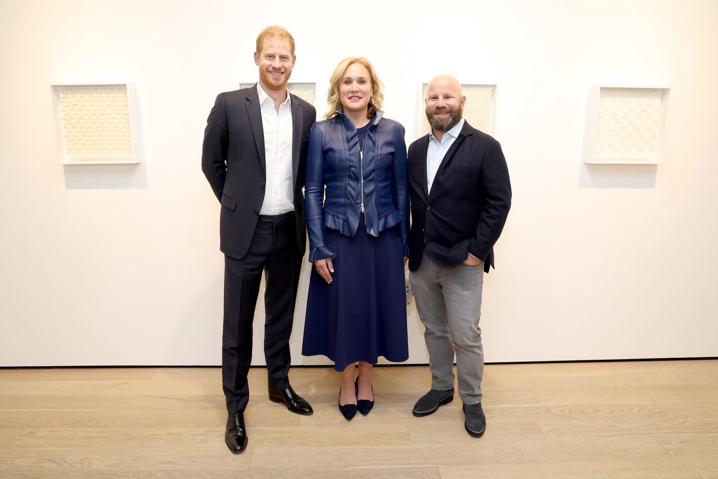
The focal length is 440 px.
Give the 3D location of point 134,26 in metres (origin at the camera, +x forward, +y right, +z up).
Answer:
(2.50, -1.26, 1.20)

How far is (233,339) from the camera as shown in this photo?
2.14m

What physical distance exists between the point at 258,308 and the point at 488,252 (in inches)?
58.7

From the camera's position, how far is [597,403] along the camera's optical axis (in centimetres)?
240

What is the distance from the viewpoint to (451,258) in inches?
80.7

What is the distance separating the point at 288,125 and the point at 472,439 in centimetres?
172

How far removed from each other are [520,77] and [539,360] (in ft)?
5.87

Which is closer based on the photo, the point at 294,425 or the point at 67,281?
the point at 294,425

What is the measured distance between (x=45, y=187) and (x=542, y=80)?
302 centimetres

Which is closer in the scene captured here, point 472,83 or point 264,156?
point 264,156

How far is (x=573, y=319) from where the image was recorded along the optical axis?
113 inches

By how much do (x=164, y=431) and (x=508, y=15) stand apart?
2888 mm

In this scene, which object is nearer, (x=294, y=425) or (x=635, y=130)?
(x=294, y=425)

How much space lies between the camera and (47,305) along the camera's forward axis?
278 centimetres

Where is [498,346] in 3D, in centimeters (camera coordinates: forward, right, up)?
(288, 90, -70)

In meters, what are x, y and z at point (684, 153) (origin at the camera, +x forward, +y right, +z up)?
(2.73, 2.00, 0.53)

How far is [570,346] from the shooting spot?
2.90 m

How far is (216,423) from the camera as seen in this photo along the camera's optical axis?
225cm

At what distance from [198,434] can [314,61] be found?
2057 mm

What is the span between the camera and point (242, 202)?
2.04 meters

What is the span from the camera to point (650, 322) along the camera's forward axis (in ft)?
9.50
